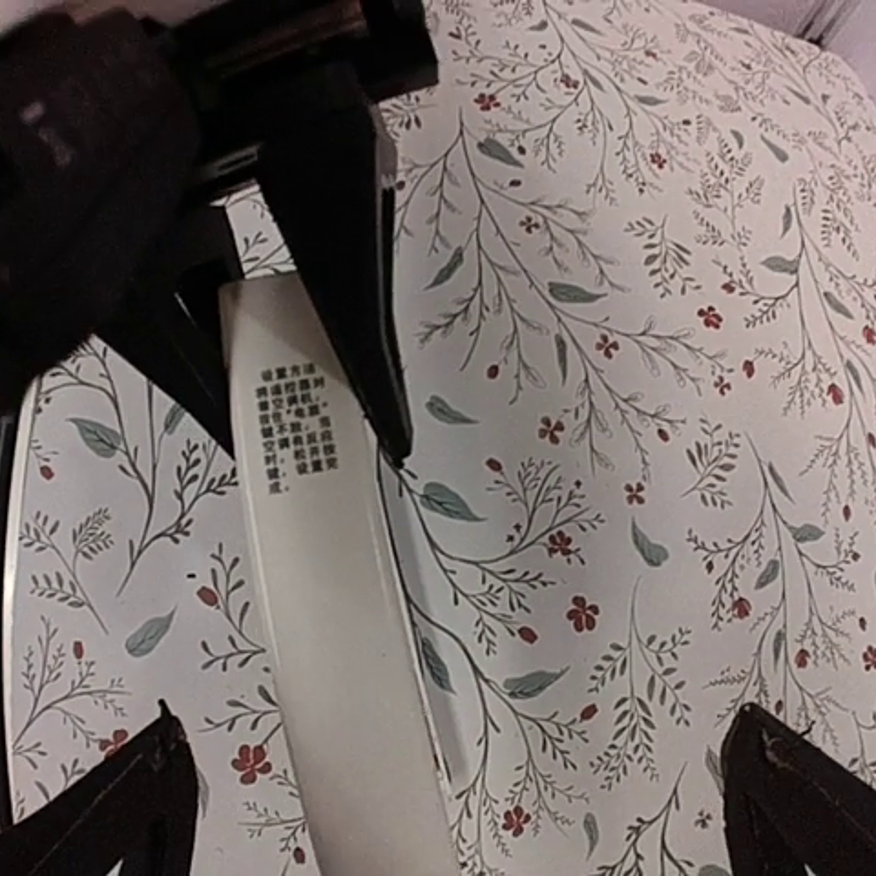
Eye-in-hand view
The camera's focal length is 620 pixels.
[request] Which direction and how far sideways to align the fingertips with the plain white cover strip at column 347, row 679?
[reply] 2.1 cm to the left
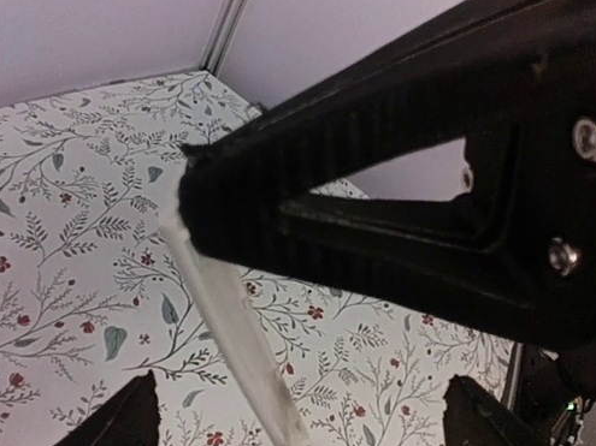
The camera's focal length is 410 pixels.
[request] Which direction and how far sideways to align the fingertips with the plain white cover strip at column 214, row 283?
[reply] 1.6 cm to the left
